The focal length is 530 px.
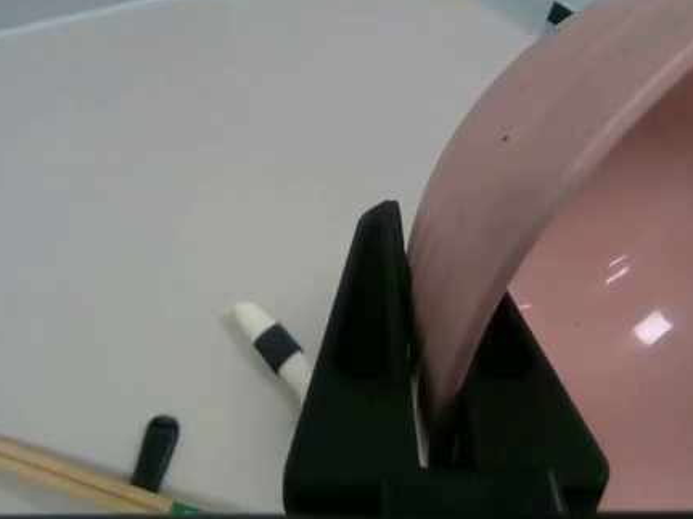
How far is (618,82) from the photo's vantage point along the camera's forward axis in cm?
6.4

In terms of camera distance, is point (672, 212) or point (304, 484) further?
point (672, 212)

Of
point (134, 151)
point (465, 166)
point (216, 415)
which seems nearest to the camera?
point (465, 166)

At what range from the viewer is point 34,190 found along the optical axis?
40.4 centimetres

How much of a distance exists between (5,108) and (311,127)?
0.849ft

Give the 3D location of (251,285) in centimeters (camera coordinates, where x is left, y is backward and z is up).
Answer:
(6.7, -37.4, -1.8)

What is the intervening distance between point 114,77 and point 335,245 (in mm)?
278

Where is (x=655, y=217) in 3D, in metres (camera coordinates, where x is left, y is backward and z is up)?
(-0.088, -0.144, 0.012)

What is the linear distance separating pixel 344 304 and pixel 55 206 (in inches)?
14.93

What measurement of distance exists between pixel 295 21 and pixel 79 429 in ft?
1.610

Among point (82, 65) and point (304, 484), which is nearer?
point (304, 484)

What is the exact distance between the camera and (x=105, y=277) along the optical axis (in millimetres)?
364

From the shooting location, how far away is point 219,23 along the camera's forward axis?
22.96 inches

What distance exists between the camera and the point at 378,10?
2.134ft

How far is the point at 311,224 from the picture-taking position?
0.416 metres

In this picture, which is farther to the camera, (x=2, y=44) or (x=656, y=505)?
(x=2, y=44)

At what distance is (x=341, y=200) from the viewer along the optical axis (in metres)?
0.437

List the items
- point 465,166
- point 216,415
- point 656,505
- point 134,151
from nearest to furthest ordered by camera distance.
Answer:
1. point 465,166
2. point 656,505
3. point 216,415
4. point 134,151

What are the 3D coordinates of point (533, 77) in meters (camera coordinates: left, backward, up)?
(-0.030, -0.083, 0.030)

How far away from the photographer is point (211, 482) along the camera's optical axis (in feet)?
0.955

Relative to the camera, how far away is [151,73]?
51.2cm

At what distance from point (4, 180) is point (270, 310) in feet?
0.762

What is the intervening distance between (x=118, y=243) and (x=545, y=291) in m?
0.323
